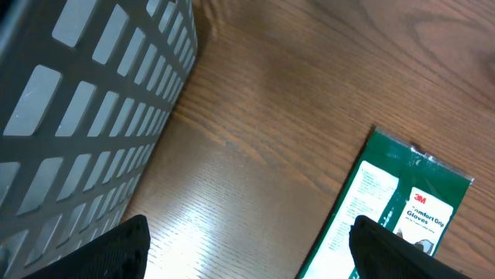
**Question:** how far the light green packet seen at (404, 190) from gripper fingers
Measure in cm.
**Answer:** The gap is 29.4 cm.

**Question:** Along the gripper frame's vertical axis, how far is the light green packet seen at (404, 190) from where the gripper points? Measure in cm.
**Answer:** You'd move 12.3 cm down.

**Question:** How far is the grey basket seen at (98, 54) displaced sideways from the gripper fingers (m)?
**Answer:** Around 0.066 m to the left.

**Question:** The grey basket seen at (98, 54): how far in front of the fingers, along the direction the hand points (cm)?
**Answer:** 4.3 cm.

